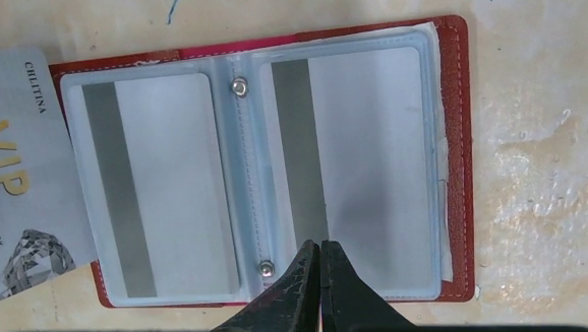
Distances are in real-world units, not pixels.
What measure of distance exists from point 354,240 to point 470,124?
5.9 cm

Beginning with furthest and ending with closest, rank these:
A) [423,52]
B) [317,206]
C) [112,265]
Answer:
[112,265], [317,206], [423,52]

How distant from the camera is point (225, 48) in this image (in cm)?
16.5

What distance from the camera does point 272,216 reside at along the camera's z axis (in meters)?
0.17

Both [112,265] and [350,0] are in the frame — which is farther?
[112,265]

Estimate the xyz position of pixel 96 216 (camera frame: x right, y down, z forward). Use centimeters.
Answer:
(-7.7, 2.0, 18.0)

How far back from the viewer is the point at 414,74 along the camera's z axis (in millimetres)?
141

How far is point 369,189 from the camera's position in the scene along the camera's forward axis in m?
0.15

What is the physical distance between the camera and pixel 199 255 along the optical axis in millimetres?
173

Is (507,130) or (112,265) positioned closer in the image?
(507,130)

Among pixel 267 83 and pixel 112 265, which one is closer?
pixel 267 83

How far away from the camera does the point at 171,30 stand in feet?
0.56

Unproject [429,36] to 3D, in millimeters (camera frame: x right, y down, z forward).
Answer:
(44, -42, 139)

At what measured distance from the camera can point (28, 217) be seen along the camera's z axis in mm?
170

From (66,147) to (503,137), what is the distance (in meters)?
0.16

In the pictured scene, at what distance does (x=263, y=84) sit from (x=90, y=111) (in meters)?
0.07

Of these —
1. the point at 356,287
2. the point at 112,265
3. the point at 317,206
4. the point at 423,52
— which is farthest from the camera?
the point at 112,265

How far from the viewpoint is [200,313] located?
193 mm

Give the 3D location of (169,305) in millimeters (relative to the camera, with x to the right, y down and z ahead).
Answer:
(-50, 57, 182)

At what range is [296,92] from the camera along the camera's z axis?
6.00 inches

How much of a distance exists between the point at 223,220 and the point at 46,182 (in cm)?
6.8

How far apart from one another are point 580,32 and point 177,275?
170 mm

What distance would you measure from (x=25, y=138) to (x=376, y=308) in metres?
0.14
